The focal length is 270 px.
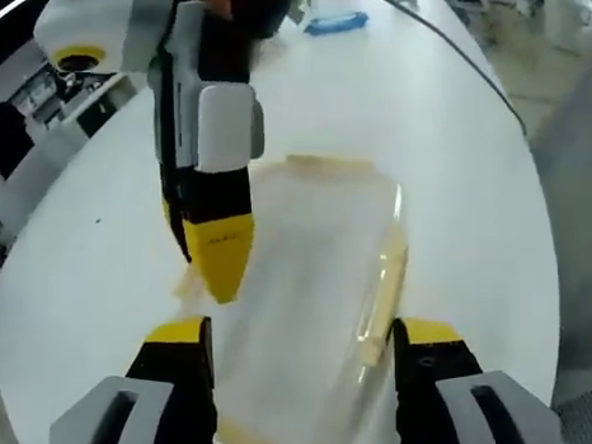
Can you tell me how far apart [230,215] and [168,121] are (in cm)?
5.9

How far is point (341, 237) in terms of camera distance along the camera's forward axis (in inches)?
9.31

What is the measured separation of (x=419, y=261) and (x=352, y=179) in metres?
0.112

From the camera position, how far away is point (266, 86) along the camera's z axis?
49.3 cm

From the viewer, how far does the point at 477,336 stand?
147mm

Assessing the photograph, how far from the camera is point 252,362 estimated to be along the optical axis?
0.638 feet

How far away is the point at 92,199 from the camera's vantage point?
17.53 inches

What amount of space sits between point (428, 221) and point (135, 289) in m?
0.320

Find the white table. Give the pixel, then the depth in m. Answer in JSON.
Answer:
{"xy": [421, 93], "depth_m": 0.327}

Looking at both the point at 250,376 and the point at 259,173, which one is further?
the point at 259,173

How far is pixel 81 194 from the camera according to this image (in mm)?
488

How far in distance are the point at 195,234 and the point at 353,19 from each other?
734 mm

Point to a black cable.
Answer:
(449, 41)

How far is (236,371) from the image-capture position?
193 millimetres

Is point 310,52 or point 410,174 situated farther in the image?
point 310,52

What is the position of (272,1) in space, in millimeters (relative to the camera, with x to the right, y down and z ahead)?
(-12, -107, 100)

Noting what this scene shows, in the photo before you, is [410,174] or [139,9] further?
[410,174]

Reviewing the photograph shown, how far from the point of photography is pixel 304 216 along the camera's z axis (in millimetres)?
263

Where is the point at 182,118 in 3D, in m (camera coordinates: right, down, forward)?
(-0.045, -0.040, 0.094)

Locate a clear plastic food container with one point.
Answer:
(311, 296)
